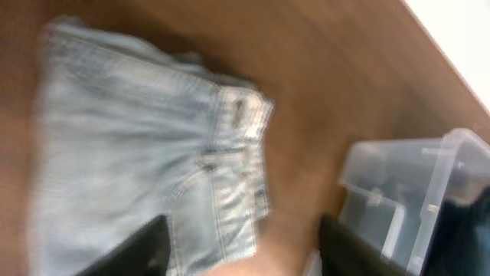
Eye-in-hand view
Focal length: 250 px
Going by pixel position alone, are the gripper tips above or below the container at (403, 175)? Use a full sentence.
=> The gripper tips appear below the container at (403, 175) in the image.
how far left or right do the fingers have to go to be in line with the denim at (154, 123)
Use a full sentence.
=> The TCP must translate sideways to align with the denim at (154, 123), by 7.9 centimetres to the left.
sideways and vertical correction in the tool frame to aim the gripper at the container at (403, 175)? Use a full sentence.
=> To center the container at (403, 175) on the tool axis, the gripper moves 18.3 centimetres to the right and 9.1 centimetres down.
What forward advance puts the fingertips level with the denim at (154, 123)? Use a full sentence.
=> The forward offset of the denim at (154, 123) from the gripper's fingertips along the gripper's axis is 12.9 centimetres.
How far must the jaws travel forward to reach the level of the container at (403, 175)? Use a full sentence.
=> In the gripper's forward direction, the gap from the tips to the container at (403, 175) measures 16.7 centimetres.
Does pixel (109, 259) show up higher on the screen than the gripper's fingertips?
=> No.
